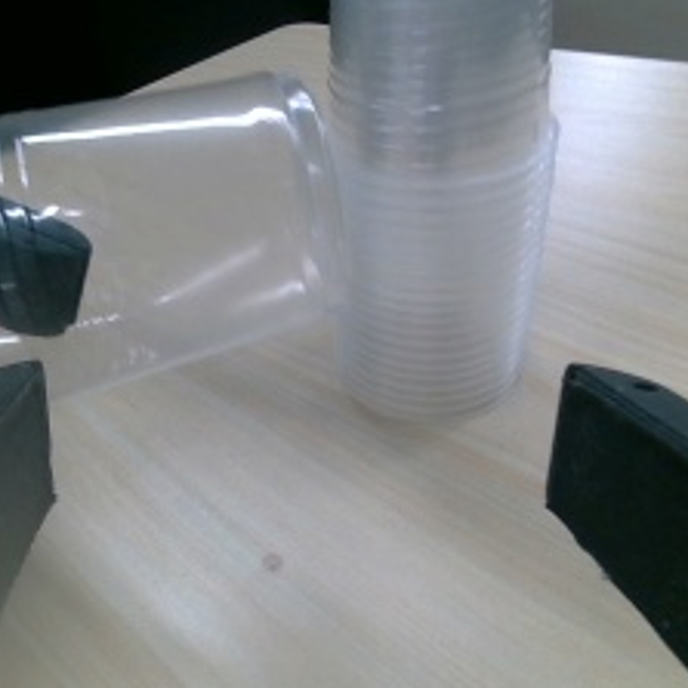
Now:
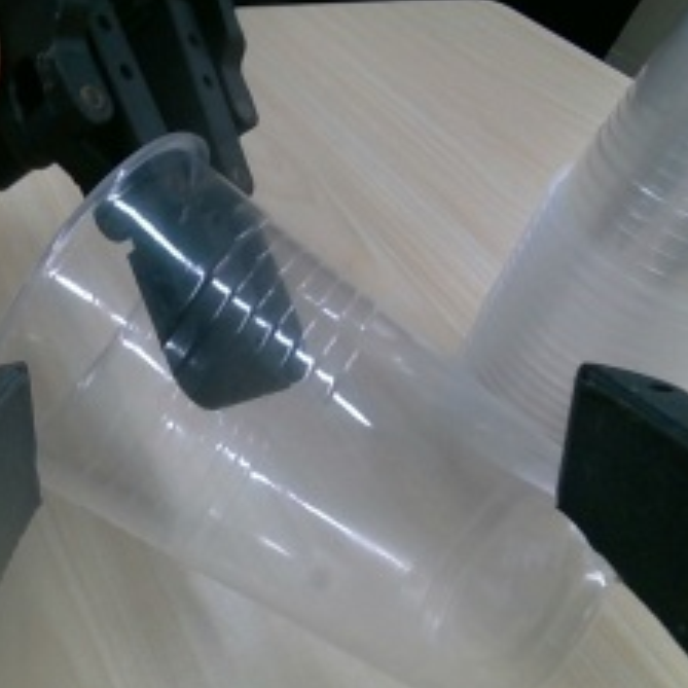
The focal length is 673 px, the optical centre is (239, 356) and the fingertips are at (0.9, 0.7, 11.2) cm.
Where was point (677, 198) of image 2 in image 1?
[406, 101]
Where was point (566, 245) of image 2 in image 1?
[353, 182]
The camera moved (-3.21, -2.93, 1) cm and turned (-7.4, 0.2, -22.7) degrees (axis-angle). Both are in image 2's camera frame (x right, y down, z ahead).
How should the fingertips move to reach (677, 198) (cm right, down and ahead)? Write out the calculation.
In image 1: (406, 101)
Lens distortion: small
Corrected for the turn = (406, 101) rotated by (7.4, -0.2, 22.7) degrees = (520, 89)
Disparity in x = 520 - 677 = -157 px
Pixels from centre = 520 - 239 = 281 px
Depth = (focal length * move right - pixels from centre * move ahead) / disparity = (673 * (-3.21) - 281 * 1) / (-157) = (-2160.33 - 281) / (-157) = -2441.33 / (-157) = 15.5 cm
Right of the camera = (x - centre x) * depth / focal length = (677 - 239) * 15.5 / 673 = 10.1 cm
Down from the camera = (y - centre y) * depth / focal length = (198 - 356) * 15.5 / 673 = -3.6 cm
Offset = (right, down, depth) - fingertips = (10.1, -3.6, 15.5) - (0.9, 0.7, 11.2) = (9.2, -4.3, 4.3) cm
Between the fingers? no
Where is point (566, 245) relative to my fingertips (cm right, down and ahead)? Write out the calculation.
In image 1: (353, 182)
Lens distortion: small
Corrected for the turn = (353, 182) rotated by (7.4, -0.2, 22.7) degrees = (433, 148)
Disparity in x = 433 - 566 = -133 px
Pixels from centre = 433 - 239 = 194 px
Depth = (focal length * move right - pixels from centre * move ahead) / disparity = (673 * (-3.21) - 194 * 1) / (-133) = (-2160.33 - 194) / (-133) = -2354.33 / (-133) = 17.7 cm
Right of the camera = (x - centre x) * depth / focal length = (566 - 239) * 17.7 / 673 = 8.6 cm
Down from the camera = (y - centre y) * depth / focal length = (245 - 356) * 17.7 / 673 = -2.9 cm
Offset = (right, down, depth) - fingertips = (8.6, -2.9, 17.7) - (0.9, 0.7, 11.2) = (7.7, -3.6, 6.5) cm
Between the fingers? no
